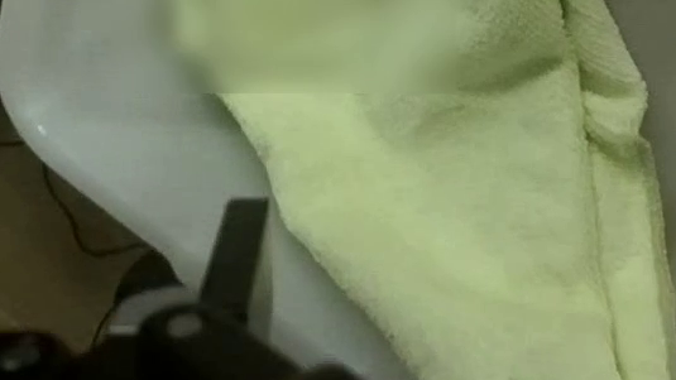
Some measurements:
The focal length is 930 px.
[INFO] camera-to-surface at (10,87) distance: 0.337 m
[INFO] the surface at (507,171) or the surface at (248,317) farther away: The surface at (507,171)
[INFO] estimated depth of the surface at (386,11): 0.332 m
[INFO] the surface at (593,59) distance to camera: 0.312 m
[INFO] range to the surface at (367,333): 0.323 m
